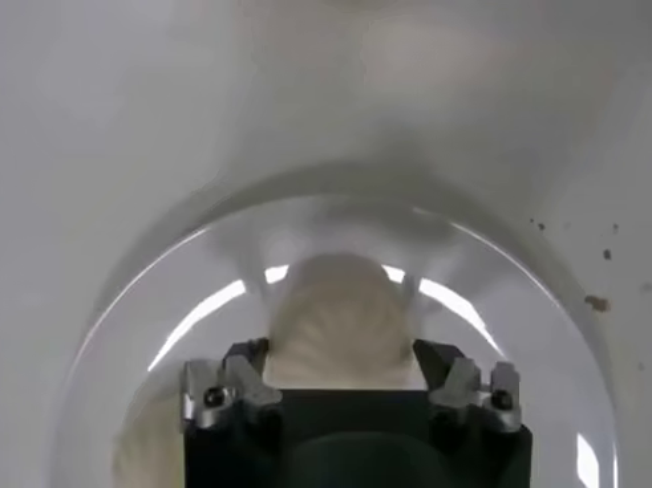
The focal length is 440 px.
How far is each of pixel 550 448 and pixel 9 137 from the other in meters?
0.366

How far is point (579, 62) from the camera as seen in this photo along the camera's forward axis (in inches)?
10.23

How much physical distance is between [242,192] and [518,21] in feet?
0.626

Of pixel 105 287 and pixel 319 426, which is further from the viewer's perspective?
pixel 105 287

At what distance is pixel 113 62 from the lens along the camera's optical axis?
0.842ft

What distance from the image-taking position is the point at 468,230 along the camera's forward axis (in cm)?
23.7

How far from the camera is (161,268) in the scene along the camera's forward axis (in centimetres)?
23.5

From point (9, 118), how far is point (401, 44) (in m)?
0.234

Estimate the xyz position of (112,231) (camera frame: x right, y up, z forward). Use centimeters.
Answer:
(-12.7, 0.7, 25.9)

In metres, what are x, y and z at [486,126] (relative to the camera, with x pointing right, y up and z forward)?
(0.095, 0.069, 0.261)

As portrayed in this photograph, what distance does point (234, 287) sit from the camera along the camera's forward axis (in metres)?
0.247

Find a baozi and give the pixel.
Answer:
[340, 321]

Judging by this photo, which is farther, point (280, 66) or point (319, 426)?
point (280, 66)

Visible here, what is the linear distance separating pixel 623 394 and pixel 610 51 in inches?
8.14

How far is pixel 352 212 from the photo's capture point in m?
0.238

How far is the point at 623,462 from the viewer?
27.0 cm

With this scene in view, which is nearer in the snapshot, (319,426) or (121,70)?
(319,426)

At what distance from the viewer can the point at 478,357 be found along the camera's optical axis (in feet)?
0.833
